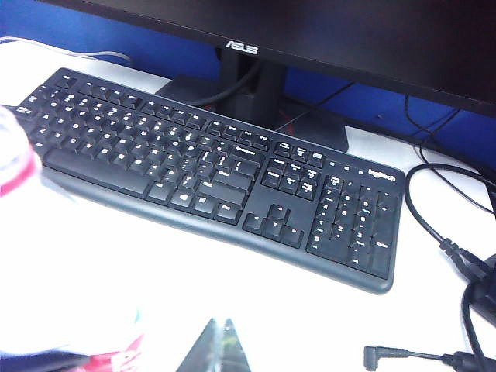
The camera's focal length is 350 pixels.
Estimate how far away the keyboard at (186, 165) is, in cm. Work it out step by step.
Actual size ~ 43.3 cm
Edge pixels: (15, 109), (397, 235)
Apparent size = sqrt((397 - 15)**2 + (235 - 109)**2) = 402 px
Distance from the camera = focal length * actual size / apparent size = 350 * 43.3 / 402 = 37.7 cm
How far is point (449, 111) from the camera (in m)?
0.457
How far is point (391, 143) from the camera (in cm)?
48.8
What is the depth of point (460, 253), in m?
0.339
